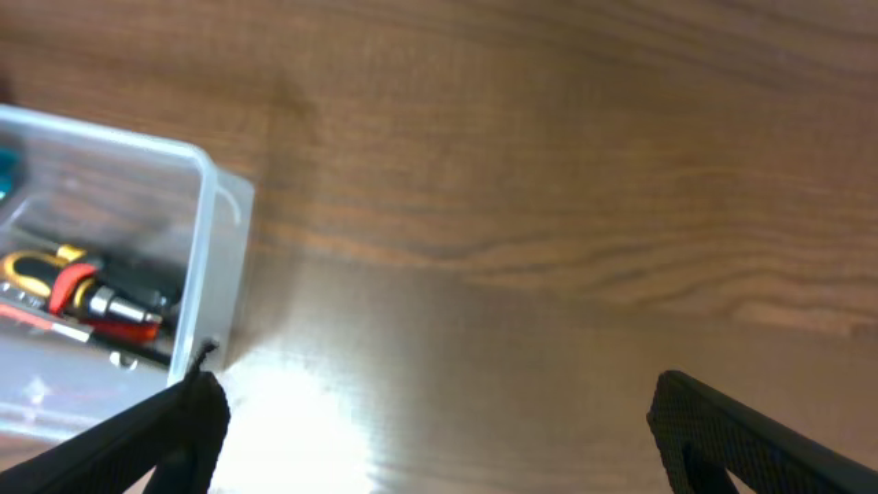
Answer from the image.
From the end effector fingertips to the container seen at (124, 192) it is 0.369 metres.
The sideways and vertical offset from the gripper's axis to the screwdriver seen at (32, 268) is 0.293 metres to the left and 0.077 metres down.
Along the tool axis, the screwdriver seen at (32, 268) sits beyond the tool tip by 0.209 metres.
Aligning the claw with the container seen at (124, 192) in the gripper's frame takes 0.252 metres to the left and 0.038 metres down.
